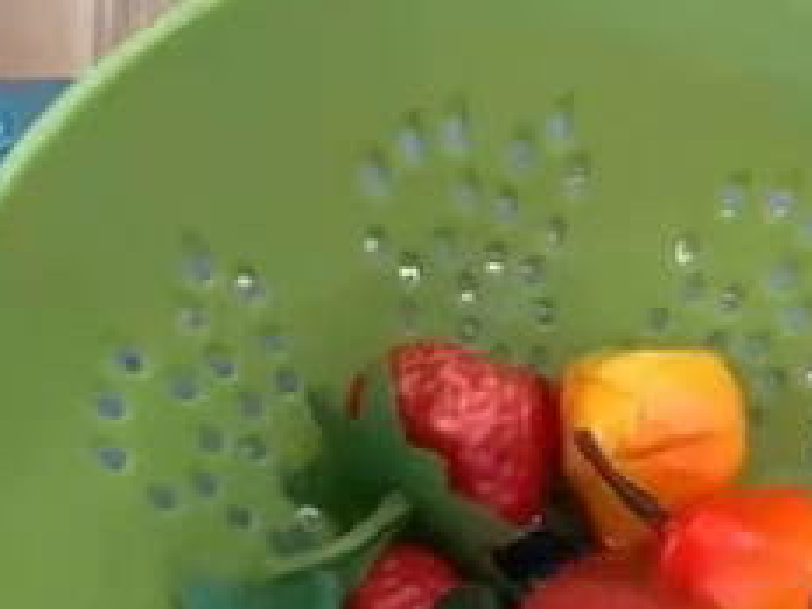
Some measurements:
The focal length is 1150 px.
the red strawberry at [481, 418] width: 1.6 cm
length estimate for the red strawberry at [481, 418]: 2.5 cm
